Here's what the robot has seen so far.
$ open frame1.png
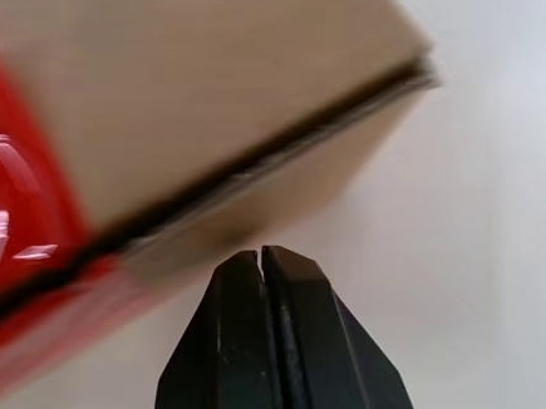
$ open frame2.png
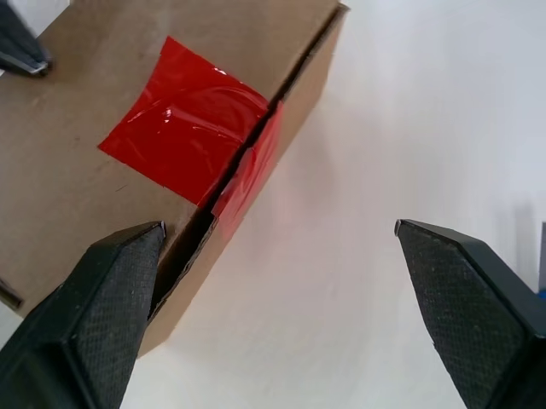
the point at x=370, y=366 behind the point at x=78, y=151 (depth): 0.9 inches
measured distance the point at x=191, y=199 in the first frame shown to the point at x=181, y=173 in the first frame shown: 0.2 inches
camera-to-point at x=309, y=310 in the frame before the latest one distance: 2.8 inches
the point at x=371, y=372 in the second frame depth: 5.1 inches
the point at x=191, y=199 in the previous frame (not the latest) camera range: 2.7 inches
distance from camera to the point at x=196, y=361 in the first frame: 2.6 inches
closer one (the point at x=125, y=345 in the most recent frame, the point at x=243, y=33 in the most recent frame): the point at x=125, y=345 in the most recent frame
